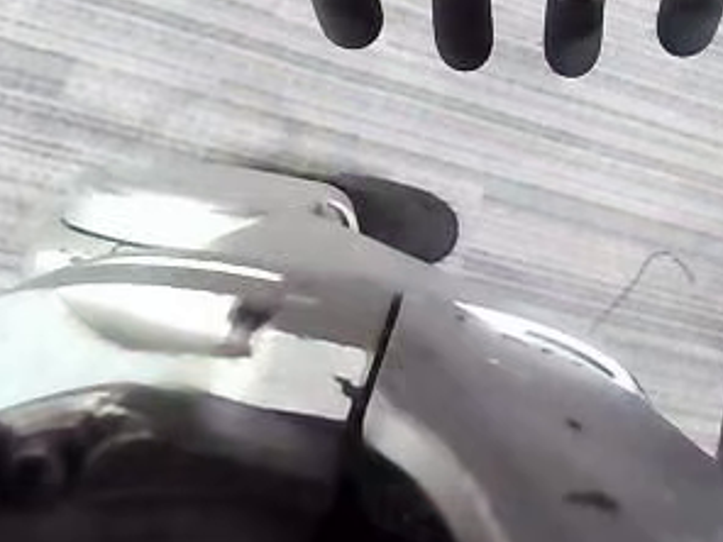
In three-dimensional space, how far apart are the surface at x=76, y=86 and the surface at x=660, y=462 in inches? 20
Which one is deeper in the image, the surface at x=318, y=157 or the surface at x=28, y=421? surface at x=318, y=157
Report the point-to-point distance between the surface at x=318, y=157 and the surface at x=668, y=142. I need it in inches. 11
